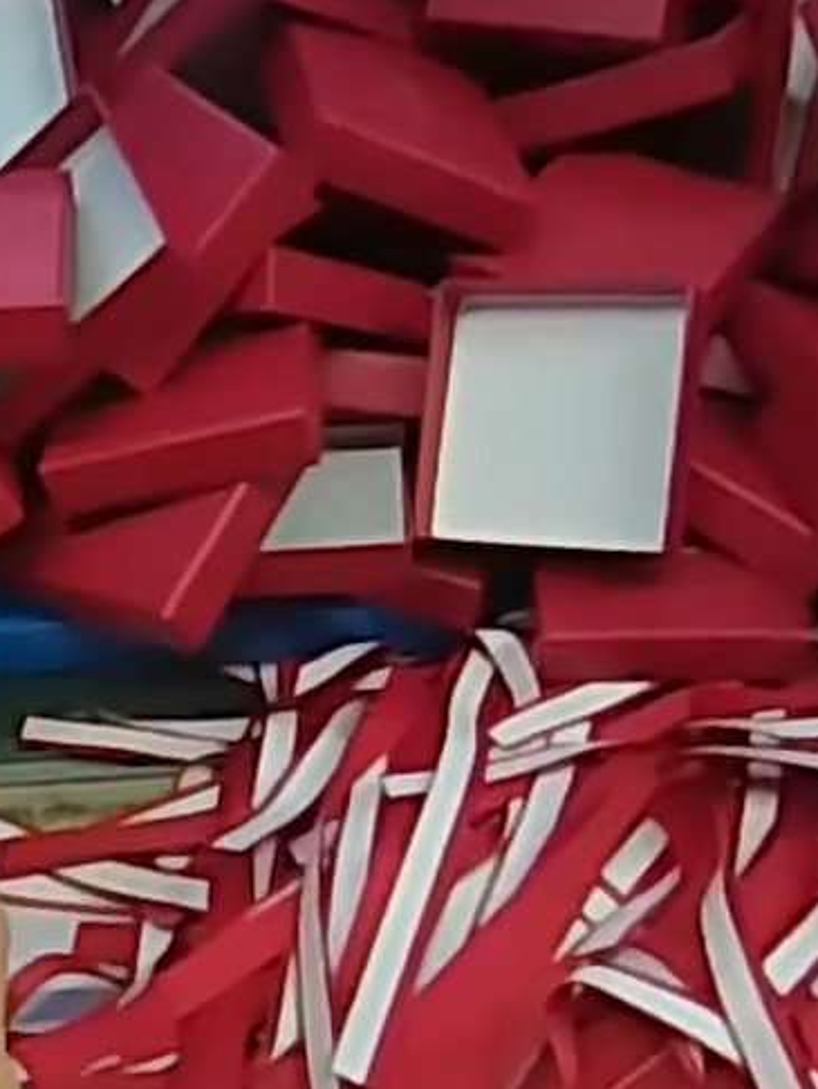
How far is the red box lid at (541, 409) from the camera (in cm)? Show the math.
Edge pixels: (429, 427), (681, 427)
True span ≈ 8.5 cm
Span in the image = 681 - 429 = 252 px
Focal length ≈ 1720 px
Distance from the camera = focal length · true span / span in the image = 1720 · 8.5 / 252 = 58.0 cm
